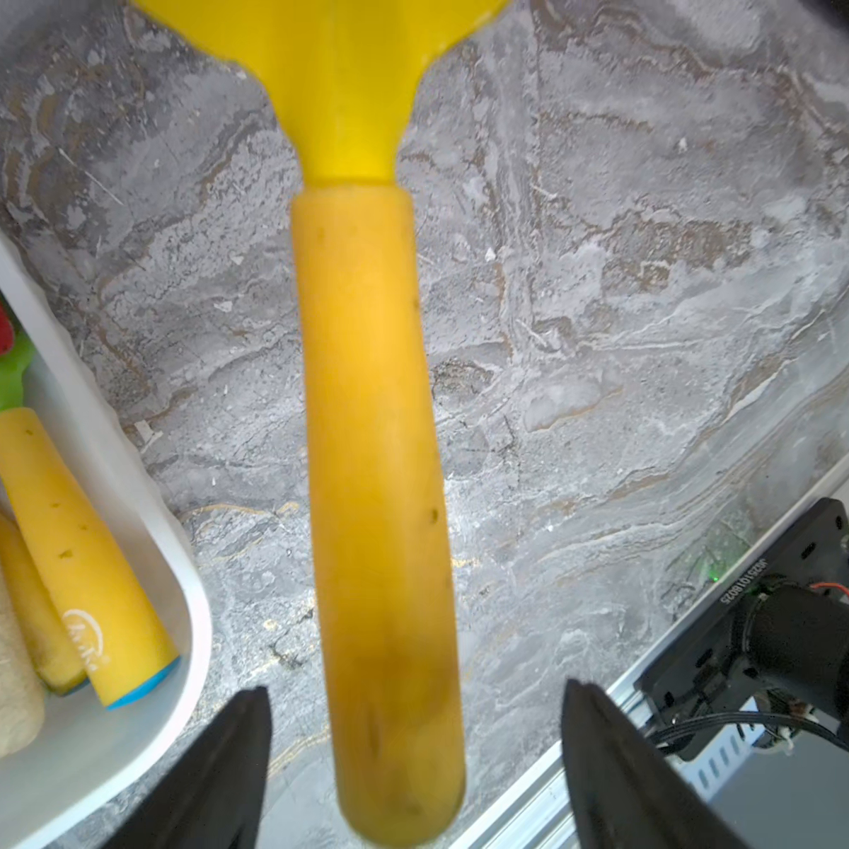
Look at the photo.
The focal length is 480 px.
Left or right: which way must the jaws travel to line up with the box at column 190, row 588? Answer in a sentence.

Pretty sure it's left.

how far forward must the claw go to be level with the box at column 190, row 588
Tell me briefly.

Approx. 0.049 metres.

